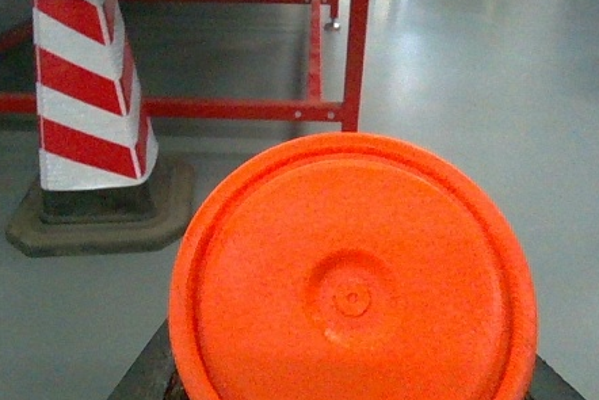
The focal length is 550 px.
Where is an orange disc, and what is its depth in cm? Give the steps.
Location: (354, 301)
Opposite edges: (170, 317), (535, 317)
Span in pixels = 535 - 170 = 365 px
Physical span ≈ 4.4 cm
Distance from the camera = focal length * physical span / span in pixels = 550 * 4.4 / 365 = 6.6 cm
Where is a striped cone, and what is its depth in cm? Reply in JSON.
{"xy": [98, 200], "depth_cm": 108.2}
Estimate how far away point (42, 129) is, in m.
1.017
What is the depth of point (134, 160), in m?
1.059
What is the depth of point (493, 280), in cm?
6.7
